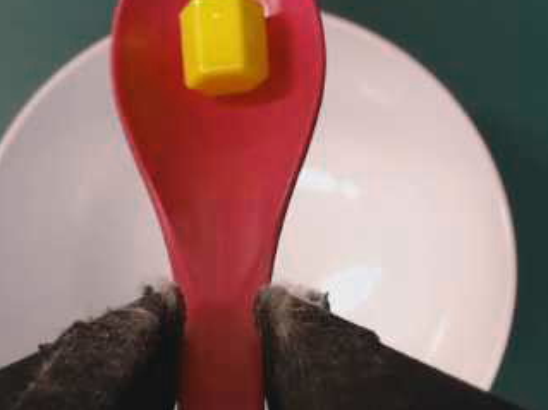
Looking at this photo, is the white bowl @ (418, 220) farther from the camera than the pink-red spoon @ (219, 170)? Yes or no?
yes
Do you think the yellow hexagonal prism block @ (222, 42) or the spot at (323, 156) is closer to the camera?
the yellow hexagonal prism block @ (222, 42)
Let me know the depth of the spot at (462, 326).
321 millimeters
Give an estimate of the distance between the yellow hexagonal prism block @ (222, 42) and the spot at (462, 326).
173 millimeters
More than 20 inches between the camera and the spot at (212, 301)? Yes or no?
no
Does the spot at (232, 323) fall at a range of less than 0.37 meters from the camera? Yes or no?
yes
